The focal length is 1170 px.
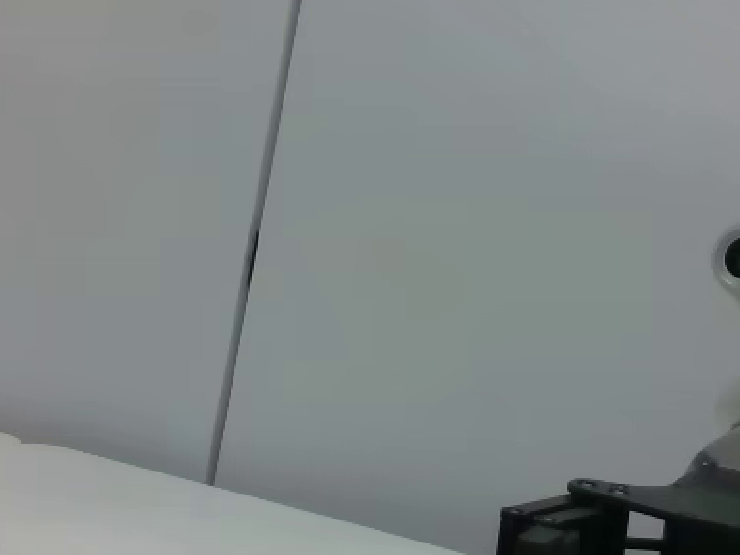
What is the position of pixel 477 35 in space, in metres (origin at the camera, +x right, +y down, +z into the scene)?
(0.076, -0.172, 0.858)

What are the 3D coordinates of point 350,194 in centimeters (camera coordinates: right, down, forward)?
(-1.4, -6.2, 87.8)

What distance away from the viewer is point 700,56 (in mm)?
819

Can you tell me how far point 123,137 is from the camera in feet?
3.042

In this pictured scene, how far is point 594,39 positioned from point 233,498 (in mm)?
411

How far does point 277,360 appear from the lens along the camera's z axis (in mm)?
889

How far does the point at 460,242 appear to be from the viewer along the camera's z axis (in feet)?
2.808

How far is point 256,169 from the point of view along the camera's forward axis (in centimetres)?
89.8

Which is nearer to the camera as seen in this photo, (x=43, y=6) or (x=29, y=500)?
(x=29, y=500)

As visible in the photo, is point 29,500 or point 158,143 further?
point 158,143

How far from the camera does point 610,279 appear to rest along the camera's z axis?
0.829 metres

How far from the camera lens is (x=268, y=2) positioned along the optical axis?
0.899 m

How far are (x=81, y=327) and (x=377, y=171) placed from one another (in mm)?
273

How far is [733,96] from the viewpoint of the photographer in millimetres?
813

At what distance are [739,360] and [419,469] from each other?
0.753 ft

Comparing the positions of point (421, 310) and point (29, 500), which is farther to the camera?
point (421, 310)

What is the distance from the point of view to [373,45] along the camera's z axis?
2.879ft

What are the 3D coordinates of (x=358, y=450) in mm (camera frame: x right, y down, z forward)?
(-8, 129, 870)

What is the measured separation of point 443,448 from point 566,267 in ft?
0.512

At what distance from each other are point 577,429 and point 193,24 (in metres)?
0.423

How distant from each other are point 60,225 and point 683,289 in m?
0.481
